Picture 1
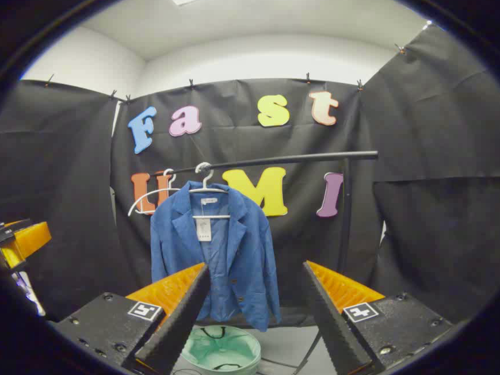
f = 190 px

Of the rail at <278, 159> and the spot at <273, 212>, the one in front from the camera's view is the rail at <278, 159>.
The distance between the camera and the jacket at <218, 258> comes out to 61.5 cm.
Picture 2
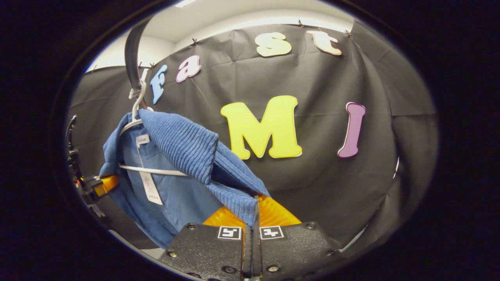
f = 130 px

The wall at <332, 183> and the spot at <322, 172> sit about 10.8 cm from each other.
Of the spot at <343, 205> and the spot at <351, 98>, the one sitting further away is the spot at <343, 205>.
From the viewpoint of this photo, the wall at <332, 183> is 50.6 cm away.
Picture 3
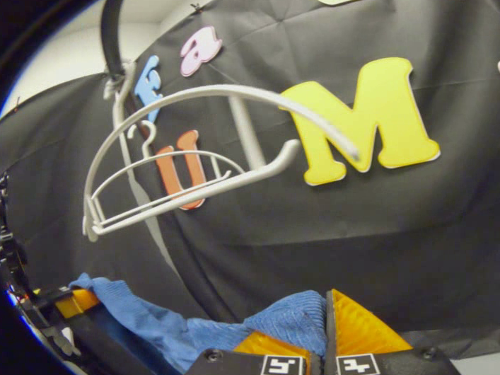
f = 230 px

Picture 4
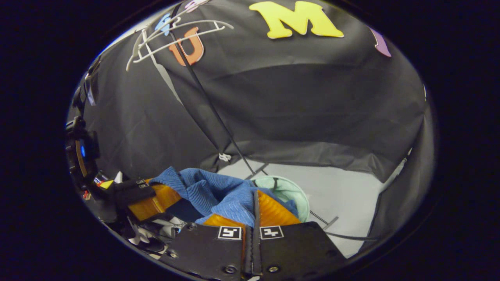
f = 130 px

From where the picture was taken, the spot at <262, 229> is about 6.4 cm away.
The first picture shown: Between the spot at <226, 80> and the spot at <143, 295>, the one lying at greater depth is the spot at <226, 80>.
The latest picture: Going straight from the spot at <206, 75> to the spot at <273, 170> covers 97.6 cm.
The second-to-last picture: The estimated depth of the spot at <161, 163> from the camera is 92.4 cm.
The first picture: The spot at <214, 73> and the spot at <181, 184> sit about 95.2 cm from each other.
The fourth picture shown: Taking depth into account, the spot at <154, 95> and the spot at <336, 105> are 115.7 cm apart.
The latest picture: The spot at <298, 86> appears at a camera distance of 50.8 cm.
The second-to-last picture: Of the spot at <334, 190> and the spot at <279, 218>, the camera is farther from the spot at <279, 218>.
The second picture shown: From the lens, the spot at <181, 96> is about 63.8 cm away.
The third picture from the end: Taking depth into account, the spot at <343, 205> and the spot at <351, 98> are 67.3 cm apart.
